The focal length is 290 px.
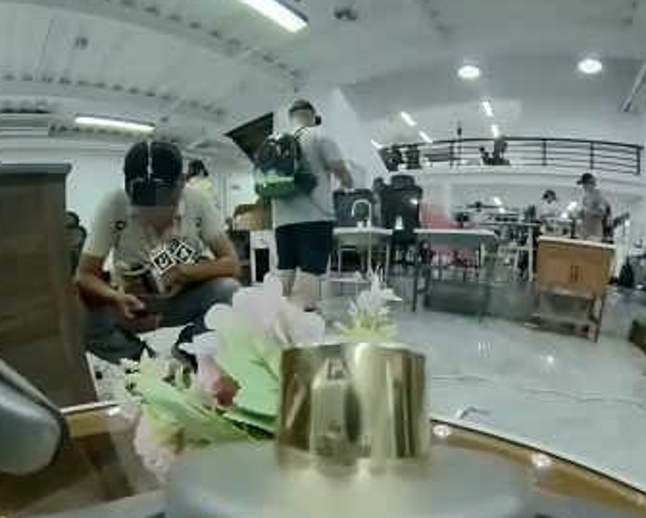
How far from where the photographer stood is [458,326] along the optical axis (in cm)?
204.5

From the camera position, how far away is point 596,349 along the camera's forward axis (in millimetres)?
1452

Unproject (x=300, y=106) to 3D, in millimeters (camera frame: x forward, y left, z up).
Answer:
(2102, 168, 1105)

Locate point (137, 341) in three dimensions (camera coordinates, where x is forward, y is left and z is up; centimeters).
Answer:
(113.8, 82.2, -32.1)

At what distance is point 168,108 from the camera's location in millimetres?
3977

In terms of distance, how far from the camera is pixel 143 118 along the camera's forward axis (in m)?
4.027

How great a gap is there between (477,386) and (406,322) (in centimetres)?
110.9

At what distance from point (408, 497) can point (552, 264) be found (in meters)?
2.510

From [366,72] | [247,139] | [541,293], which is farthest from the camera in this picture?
[247,139]

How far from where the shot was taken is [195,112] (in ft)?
14.232

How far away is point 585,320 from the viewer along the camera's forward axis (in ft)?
5.795

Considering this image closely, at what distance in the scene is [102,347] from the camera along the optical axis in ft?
3.174

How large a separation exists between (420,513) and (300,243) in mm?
2036

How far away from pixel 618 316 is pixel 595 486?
2.928 m

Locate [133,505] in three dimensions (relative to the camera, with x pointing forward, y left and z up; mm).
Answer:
(57, 58, -66)

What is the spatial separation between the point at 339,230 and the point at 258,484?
3117mm

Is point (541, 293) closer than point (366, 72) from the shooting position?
Yes

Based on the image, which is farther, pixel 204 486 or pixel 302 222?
pixel 302 222

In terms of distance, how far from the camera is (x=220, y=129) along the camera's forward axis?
476.5 cm

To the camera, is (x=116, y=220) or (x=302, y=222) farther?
(x=302, y=222)

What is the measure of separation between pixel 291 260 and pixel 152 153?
142.4 centimetres

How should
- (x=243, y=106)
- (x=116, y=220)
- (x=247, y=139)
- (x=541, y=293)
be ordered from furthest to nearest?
(x=247, y=139)
(x=243, y=106)
(x=541, y=293)
(x=116, y=220)

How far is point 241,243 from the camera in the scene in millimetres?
4199
